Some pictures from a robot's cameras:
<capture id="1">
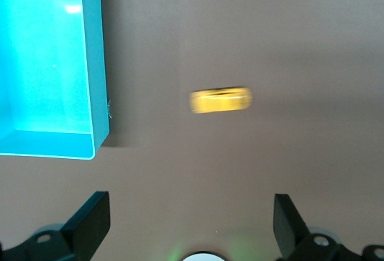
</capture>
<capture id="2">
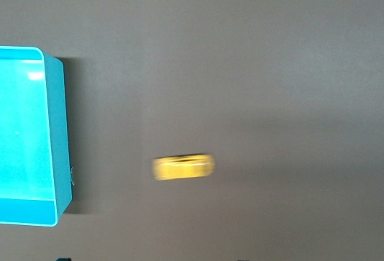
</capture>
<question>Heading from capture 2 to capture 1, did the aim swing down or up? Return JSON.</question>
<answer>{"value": "down"}</answer>
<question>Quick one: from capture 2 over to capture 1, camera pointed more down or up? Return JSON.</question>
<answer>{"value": "down"}</answer>
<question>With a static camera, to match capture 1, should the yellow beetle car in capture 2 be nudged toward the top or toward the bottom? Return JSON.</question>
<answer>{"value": "toward the top"}</answer>
